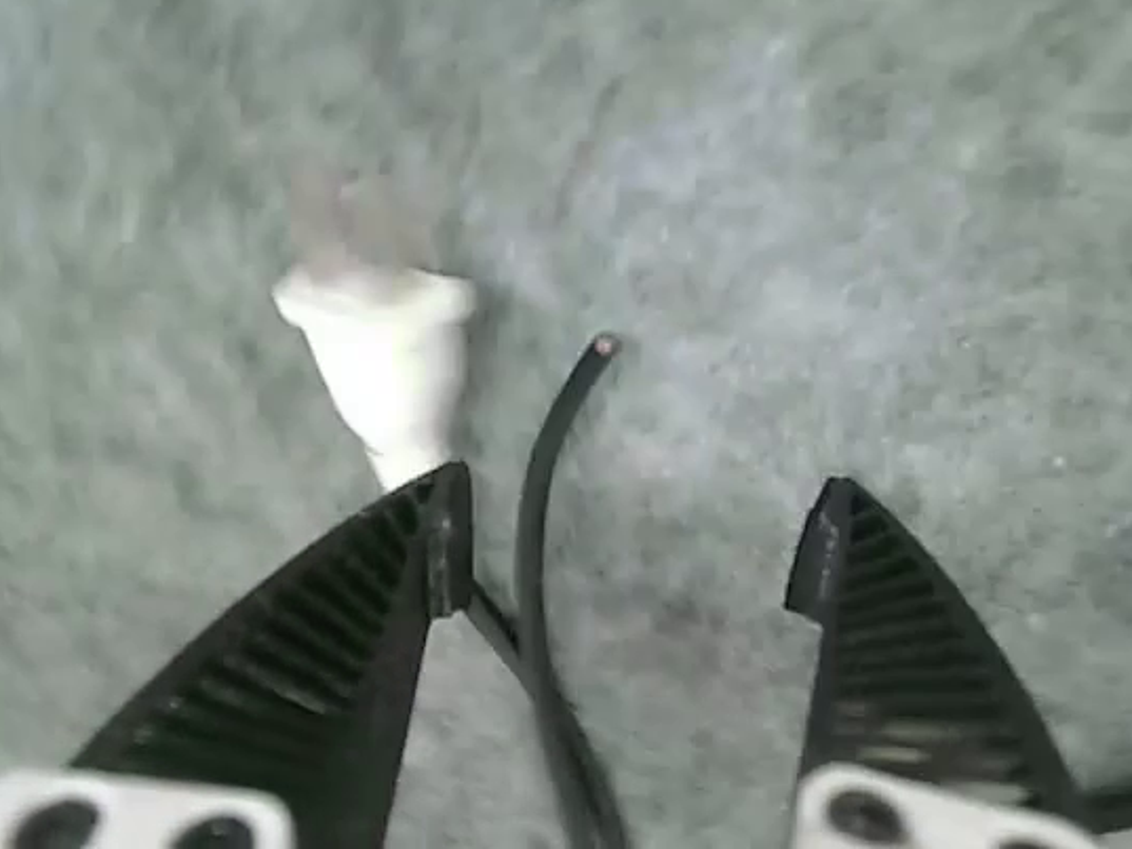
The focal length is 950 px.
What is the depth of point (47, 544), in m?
0.17
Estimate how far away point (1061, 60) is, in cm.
10.4
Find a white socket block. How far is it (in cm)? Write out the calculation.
Location: (384, 331)
Edges: (329, 389), (473, 305)
Size in the image = √((473 - 329)² + (389 - 305)²) = 167 px
True size ≈ 2.5 cm
Distance = focal length · true size / size in the image = 950 · 2.5 / 167 = 14.2 cm
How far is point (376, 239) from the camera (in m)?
0.13
